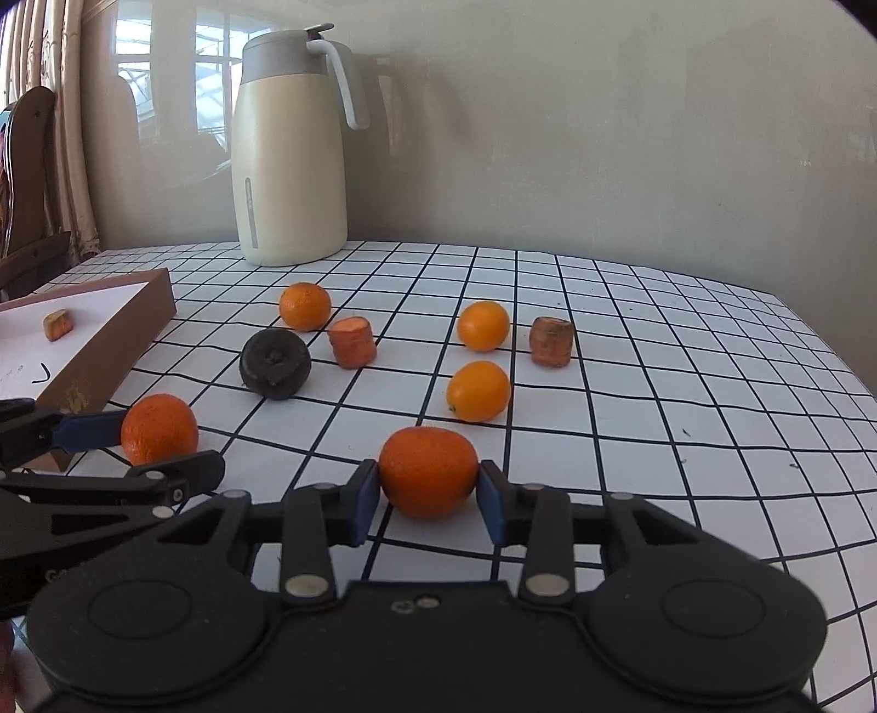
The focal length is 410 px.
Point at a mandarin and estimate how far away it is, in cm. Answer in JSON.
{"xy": [428, 472], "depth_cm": 12.7}
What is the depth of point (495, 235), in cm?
49.3
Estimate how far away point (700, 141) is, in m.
0.36
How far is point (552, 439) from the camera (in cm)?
20.0
